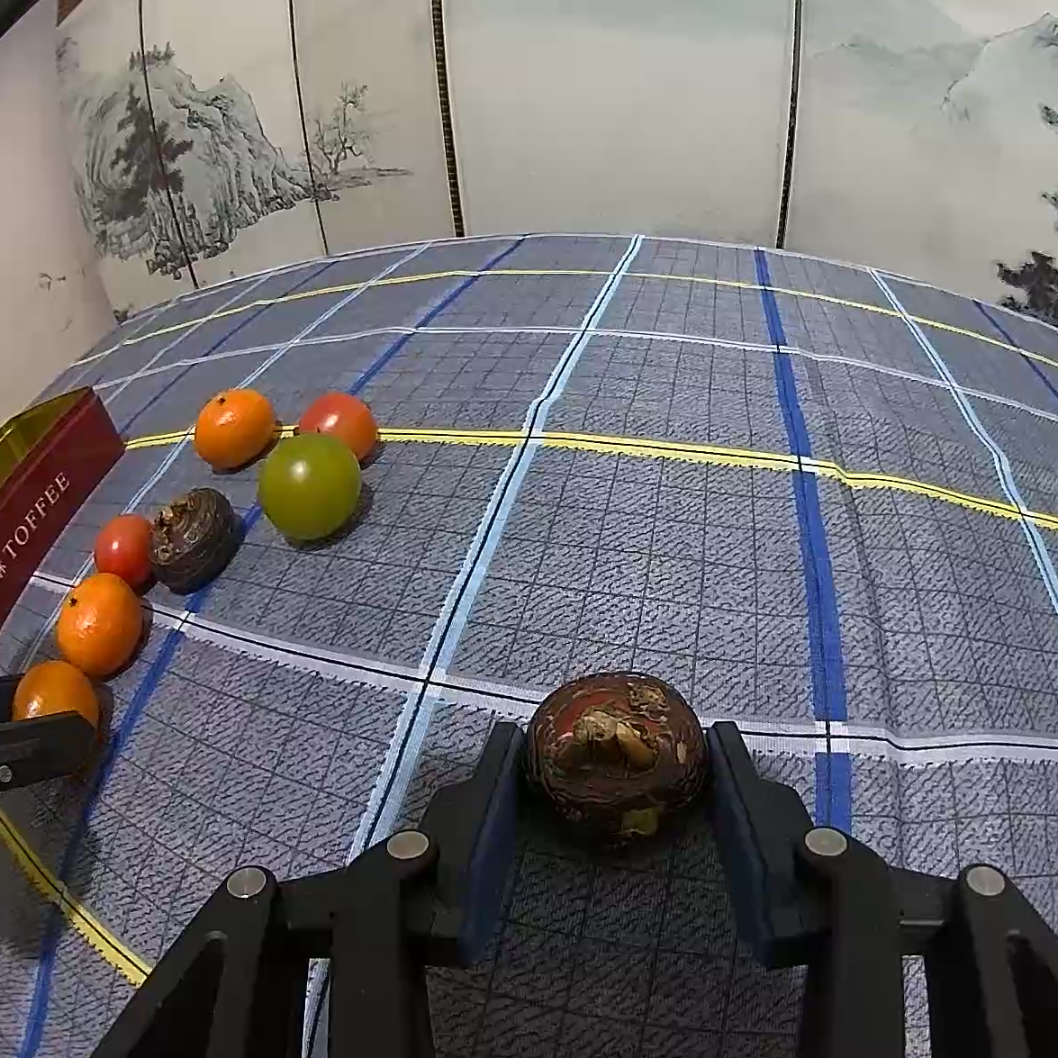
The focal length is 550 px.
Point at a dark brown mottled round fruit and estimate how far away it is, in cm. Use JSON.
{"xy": [618, 747], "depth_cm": 9.9}
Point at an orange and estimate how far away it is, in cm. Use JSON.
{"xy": [238, 418], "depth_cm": 19.0}
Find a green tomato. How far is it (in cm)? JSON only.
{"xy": [308, 491], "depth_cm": 15.3}
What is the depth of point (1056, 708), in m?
0.124
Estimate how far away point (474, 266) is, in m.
0.365
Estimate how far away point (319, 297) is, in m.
0.359
